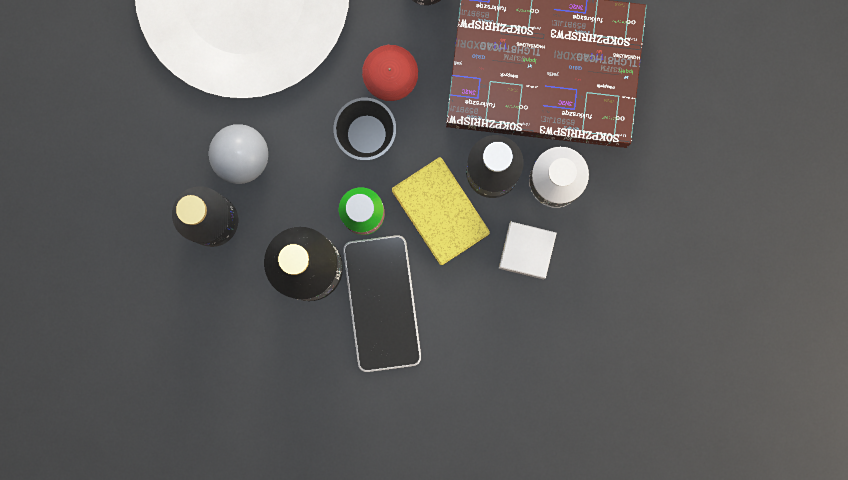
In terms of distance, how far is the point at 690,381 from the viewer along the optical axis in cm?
265.4

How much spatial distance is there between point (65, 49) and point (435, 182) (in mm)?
448

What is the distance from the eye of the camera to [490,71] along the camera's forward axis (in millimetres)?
2609

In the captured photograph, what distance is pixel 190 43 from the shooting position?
2.66m

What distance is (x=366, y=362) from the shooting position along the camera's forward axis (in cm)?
264.9

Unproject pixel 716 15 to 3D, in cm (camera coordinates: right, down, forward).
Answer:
(33.2, -25.5, 267.0)

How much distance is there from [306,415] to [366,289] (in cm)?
15.8

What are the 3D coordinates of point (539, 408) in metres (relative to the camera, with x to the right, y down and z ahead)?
(0.130, 0.190, 2.654)

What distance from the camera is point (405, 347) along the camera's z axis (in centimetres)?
264.9

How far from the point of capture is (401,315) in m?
2.65

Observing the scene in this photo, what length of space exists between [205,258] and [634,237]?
486 mm

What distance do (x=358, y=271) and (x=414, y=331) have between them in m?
0.09

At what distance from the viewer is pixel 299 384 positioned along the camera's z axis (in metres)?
2.66

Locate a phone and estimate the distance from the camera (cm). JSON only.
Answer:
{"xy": [382, 303], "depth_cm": 265.1}

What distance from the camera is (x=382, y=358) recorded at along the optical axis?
2.65 metres
